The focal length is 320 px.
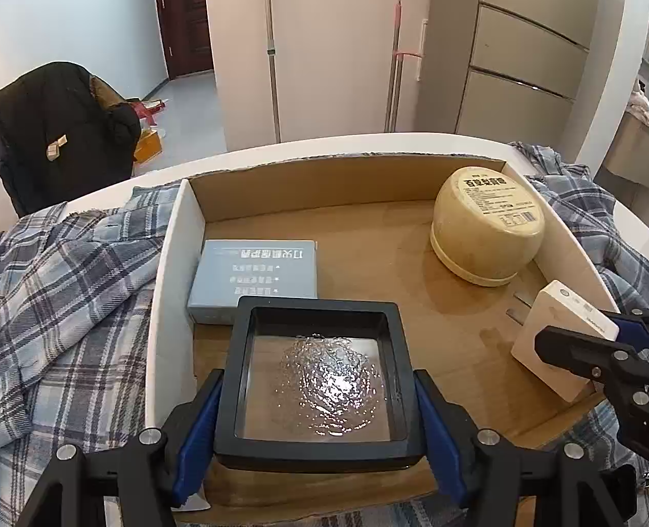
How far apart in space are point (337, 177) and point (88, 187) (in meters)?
1.206

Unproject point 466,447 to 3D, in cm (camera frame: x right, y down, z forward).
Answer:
(3.9, 4.8, 6.7)

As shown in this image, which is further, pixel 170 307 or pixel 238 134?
pixel 238 134

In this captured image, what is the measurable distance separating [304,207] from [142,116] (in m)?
2.422

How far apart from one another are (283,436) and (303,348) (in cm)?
3.8

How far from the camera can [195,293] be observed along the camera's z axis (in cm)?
14.7

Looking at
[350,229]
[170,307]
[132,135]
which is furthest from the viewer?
[132,135]

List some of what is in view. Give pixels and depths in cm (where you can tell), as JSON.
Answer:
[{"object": "black jacket", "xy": [59, 126]}, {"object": "blue plaid shirt", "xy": [39, 305]}, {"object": "shallow cardboard box", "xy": [320, 187], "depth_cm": 20.9}, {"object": "cream round tub", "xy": [489, 226], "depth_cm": 15.2}, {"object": "light blue carton", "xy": [259, 274], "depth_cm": 15.7}, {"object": "clear film window", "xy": [317, 382]}]

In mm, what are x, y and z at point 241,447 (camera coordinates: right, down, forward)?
(-26, 56, 82)

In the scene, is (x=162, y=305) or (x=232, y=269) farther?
(x=232, y=269)

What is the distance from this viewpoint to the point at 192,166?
277 mm

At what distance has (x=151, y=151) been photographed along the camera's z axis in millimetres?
1755

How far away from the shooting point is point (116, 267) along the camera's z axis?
0.180 metres

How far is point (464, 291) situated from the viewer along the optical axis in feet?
0.592

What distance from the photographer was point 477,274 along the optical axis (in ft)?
0.572

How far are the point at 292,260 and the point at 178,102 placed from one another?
3204 millimetres

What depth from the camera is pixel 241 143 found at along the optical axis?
147.7cm

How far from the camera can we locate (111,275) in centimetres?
17.6
